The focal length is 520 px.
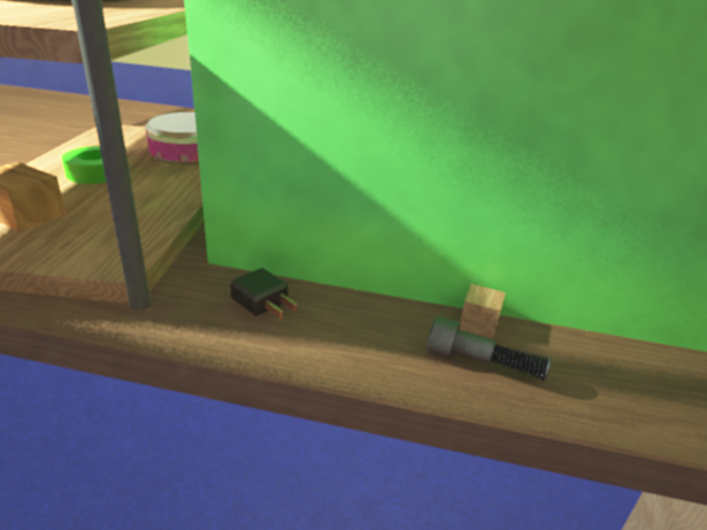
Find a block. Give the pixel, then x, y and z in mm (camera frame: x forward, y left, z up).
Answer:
(482,310), at (349, -87, -31)

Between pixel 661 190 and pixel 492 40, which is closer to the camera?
pixel 492 40

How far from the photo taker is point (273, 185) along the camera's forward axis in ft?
1.209

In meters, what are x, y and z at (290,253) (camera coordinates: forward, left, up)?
(0.394, 0.049, 0.009)

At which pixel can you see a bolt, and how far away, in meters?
(482, 348), 0.318 meters

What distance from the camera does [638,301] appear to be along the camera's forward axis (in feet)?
1.155

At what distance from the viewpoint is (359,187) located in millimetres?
355

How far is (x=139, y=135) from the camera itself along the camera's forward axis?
626 mm

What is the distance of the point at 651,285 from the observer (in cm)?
34.4

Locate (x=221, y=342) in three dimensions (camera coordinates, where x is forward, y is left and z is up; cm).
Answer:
(33.4, 8.6, -5.0)

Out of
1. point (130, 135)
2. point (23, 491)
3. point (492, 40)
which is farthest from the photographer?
point (23, 491)

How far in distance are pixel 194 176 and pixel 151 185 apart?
0.045 metres

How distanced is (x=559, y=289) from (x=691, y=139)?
12.0 cm

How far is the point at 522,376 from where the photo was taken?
12.78 inches

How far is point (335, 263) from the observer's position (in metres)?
0.390

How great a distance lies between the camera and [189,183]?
1.670 feet

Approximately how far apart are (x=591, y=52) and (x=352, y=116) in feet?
0.465

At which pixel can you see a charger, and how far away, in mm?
(261,292), 354 mm

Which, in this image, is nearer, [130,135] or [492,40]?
[492,40]

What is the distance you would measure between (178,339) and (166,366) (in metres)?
0.019
